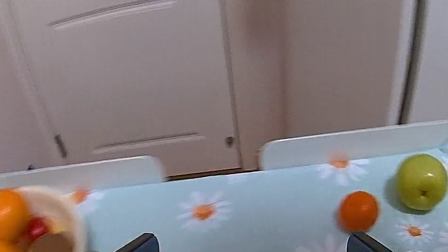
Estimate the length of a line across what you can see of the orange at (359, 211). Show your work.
Actual size ~ 3.7 cm
Opposite edges: (337, 211), (379, 211)
Size in pixels = 379 - 337 = 42 px
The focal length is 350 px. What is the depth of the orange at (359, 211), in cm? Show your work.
Distance = focal length * actual size / size in pixels = 350 * 3.7 / 42 = 30.8 cm
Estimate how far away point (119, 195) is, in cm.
35.2
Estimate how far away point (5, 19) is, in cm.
94.1
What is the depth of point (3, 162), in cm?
99.1
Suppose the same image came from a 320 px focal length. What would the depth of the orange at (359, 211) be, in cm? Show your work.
Distance = focal length * actual size / size in pixels = 320 * 3.7 / 42 = 28.2 cm
